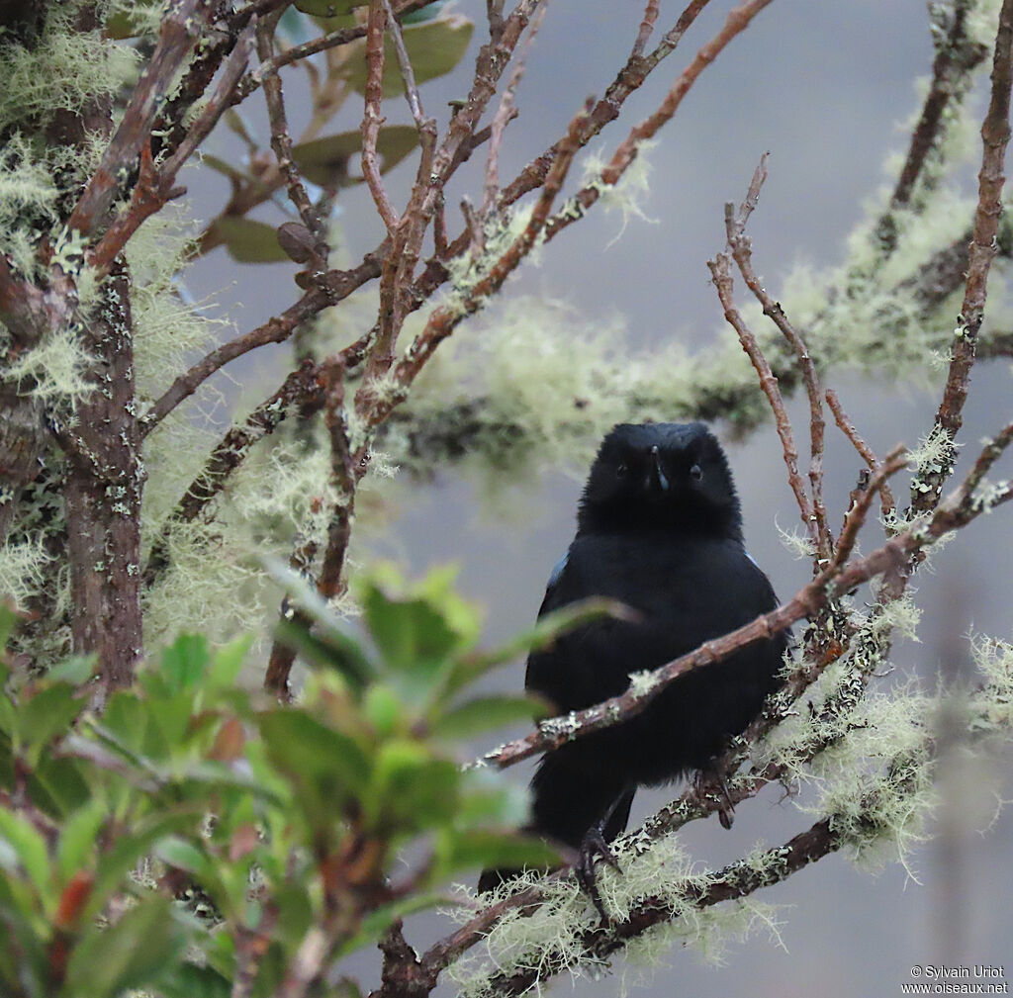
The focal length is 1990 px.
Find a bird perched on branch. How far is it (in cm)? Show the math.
Location: (674, 609)
Endpoints: (593, 901), (693, 422)
Size in pixels = √((693 - 593)² + (901 - 422)²) = 489 px
True size ≈ 15.4 cm
Distance = focal length · true size / size in pixels = 1990 · 15.4 / 489 = 62.7 cm
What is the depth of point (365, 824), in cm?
32.5
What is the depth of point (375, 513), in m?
0.66
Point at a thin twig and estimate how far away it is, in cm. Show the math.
Location: (800, 350)
Endpoints: (761, 156), (828, 560)
Size in pixels = √((828 - 761)² + (560 - 156)²) = 410 px
True size ≈ 10.6 cm
Distance = focal length · true size / size in pixels = 1990 · 10.6 / 410 = 51.4 cm
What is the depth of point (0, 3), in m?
0.52
